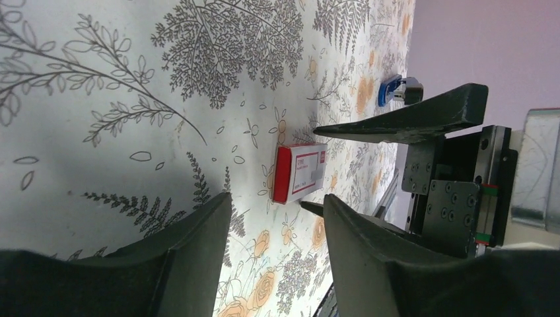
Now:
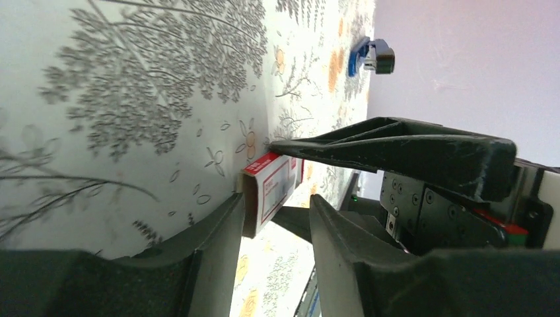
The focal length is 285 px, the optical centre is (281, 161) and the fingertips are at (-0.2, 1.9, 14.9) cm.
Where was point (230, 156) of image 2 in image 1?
[263, 133]
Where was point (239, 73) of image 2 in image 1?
[278, 68]
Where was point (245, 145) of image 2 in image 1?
[277, 129]
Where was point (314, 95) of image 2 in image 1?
[342, 110]
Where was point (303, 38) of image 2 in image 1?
[335, 57]
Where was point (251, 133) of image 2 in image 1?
[283, 121]
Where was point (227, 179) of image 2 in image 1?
[259, 152]
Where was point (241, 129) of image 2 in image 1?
[275, 114]
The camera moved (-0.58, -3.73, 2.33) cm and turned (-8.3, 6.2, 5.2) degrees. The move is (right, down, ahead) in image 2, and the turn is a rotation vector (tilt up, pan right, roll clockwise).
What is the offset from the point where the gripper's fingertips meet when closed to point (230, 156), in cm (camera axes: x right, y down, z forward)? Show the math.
In image 1: (263, 133)
Lens distortion: small
With the camera's turn undone = (263, 133) rotated by (8.3, -6.2, -5.2) degrees = (226, 93)
Disparity in y = 93 - 156 = -63 px
Pixels from centre = 93 - 161 = -68 px
Depth = (focal length * move down - pixels from centre * move ahead) / disparity = (285 * (-3.73) - (-68) * 2.33) / (-63) = (-1063.05 - (-158.44)) / (-63) = -904.61 / (-63) = 14.4 cm
Right of the camera = (x - centre x) * depth / focal length = (230 - 281) * 14.4 / 285 = -2.6 cm
Down from the camera = (y - centre y) * depth / focal length = (156 - 161) * 14.4 / 285 = -0.3 cm
From the fingertips = (right, down, depth) - fingertips = (-2.6, -0.3, 14.4) - (-0.2, 1.9, 14.9) = (-2.4, -2.2, -0.5) cm
If I closed now, would that point be between the fingertips? no
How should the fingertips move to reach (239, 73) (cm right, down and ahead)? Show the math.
In image 1: (278, 68)
Lens distortion: small
With the camera's turn undone = (278, 68) rotated by (8.3, -6.2, -5.2) degrees = (235, 21)
Disparity in y = 21 - 73 = -52 px
Pixels from centre = 21 - 161 = -140 px
Depth = (focal length * move down - pixels from centre * move ahead) / disparity = (285 * (-3.73) - (-140) * 2.33) / (-52) = (-1063.05 - (-326.2)) / (-52) = -736.85 / (-52) = 14.2 cm
Right of the camera = (x - centre x) * depth / focal length = (239 - 281) * 14.2 / 285 = -2.1 cm
Down from the camera = (y - centre y) * depth / focal length = (73 - 161) * 14.2 / 285 = -4.4 cm
From the fingertips = (right, down, depth) - fingertips = (-2.1, -4.4, 14.2) - (-0.2, 1.9, 14.9) = (-1.9, -6.3, -0.7) cm
If I closed now, would that point be between the fingertips? no
